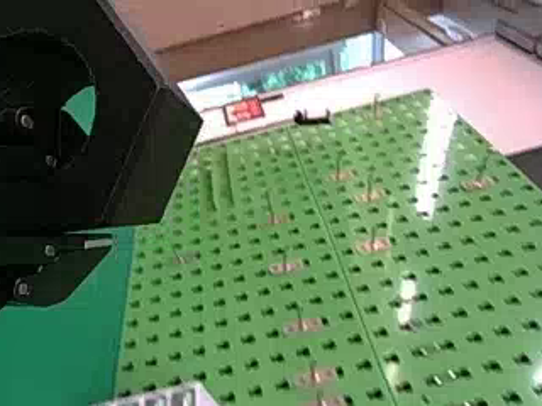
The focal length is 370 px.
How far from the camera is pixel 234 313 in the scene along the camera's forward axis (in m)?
0.76

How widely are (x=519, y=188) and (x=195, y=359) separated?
81.4 cm

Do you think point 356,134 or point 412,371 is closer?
point 412,371

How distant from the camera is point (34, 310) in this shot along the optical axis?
535 millimetres

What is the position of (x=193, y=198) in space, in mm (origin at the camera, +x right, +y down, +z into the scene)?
(-223, -12, 1051)

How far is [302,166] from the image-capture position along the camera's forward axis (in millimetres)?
1064

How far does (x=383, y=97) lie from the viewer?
145.3 cm

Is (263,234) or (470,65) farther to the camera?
(470,65)

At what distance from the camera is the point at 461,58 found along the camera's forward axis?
5.119 feet

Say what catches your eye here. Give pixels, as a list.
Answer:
- nut [144, 141]

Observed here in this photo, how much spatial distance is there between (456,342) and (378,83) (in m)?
1.18

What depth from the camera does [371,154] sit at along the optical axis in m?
1.04

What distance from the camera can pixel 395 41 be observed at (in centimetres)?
222.2

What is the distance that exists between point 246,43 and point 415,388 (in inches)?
96.45

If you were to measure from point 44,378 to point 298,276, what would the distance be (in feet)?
1.62

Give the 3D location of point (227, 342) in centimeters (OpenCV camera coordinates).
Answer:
(-8.6, 28.0, 72.5)

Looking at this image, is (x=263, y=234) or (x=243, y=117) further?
(x=243, y=117)

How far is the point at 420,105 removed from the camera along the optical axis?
3.850 feet
